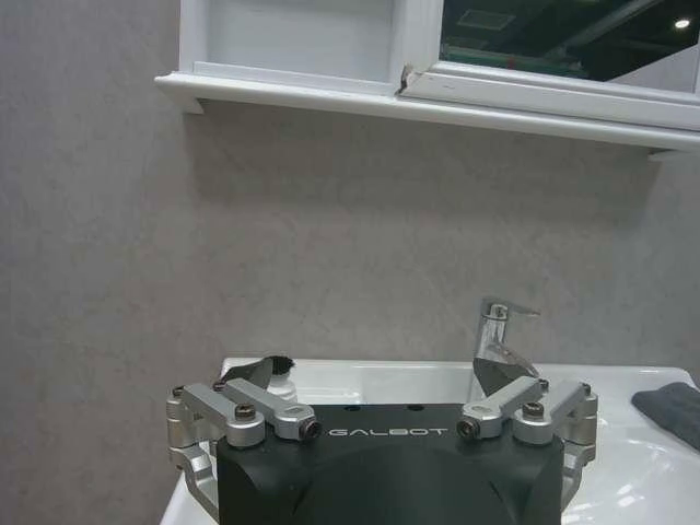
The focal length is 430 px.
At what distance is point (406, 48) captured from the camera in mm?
539

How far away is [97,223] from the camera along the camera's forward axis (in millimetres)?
620

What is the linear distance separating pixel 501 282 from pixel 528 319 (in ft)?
0.277

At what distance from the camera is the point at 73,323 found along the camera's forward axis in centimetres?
63.1

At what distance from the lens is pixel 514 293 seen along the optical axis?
0.718 meters

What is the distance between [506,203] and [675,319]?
392mm

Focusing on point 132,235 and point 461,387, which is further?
point 461,387

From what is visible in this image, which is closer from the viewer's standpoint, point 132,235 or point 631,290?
point 132,235

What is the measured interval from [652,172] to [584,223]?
0.150 m

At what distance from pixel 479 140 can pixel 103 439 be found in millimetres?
749

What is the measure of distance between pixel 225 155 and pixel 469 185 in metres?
0.379

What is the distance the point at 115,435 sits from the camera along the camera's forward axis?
65.8 centimetres

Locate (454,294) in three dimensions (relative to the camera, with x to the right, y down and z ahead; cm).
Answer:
(16.6, 4.4, 70.3)

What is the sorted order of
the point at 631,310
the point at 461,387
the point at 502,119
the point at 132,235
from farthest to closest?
1. the point at 631,310
2. the point at 461,387
3. the point at 132,235
4. the point at 502,119

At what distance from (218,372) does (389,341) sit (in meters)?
0.275

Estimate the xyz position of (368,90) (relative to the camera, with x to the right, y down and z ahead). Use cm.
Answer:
(2.0, -22.8, 55.0)

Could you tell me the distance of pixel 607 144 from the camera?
0.708 meters

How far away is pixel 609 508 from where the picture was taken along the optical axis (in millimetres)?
573

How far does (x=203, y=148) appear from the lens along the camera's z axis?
0.626 m

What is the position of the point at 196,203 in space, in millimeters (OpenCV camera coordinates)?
(-231, -95, 633)

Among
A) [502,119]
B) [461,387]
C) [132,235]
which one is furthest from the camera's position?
[461,387]

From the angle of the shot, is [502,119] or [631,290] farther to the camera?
[631,290]

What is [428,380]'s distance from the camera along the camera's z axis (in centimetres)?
68.8
